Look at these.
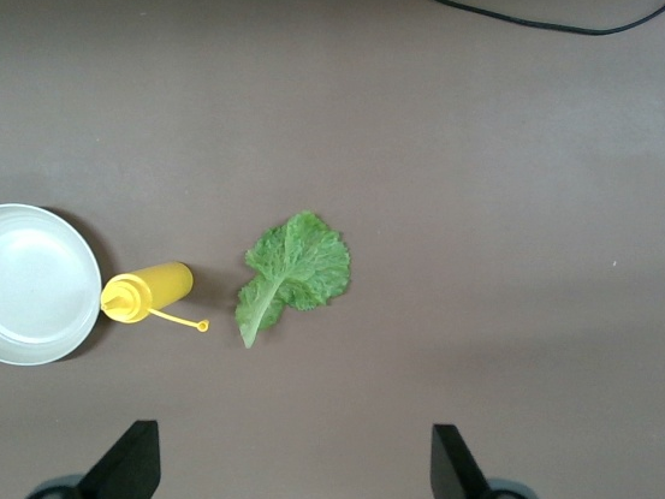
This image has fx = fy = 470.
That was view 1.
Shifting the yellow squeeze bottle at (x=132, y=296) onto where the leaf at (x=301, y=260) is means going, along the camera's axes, 14.9 cm to the right, 3.5 cm up and 12.7 cm forward.
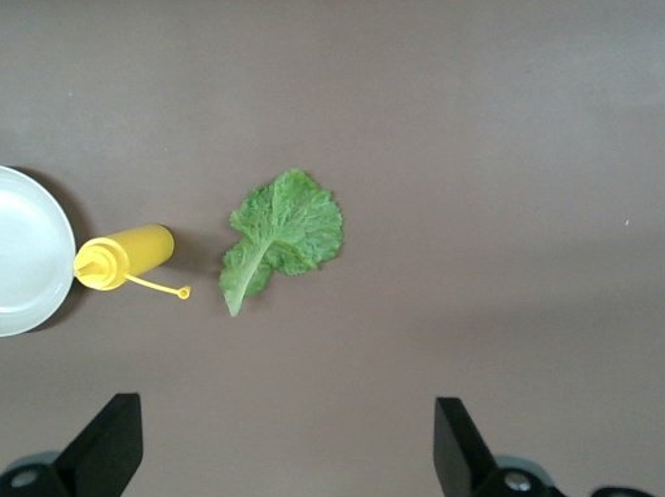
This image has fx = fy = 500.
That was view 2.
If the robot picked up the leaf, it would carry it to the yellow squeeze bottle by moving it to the left in the frame.
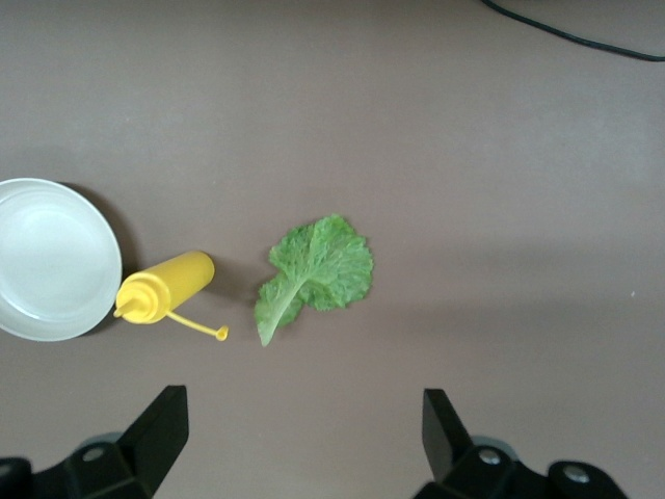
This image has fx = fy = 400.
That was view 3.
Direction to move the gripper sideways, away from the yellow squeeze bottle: right.
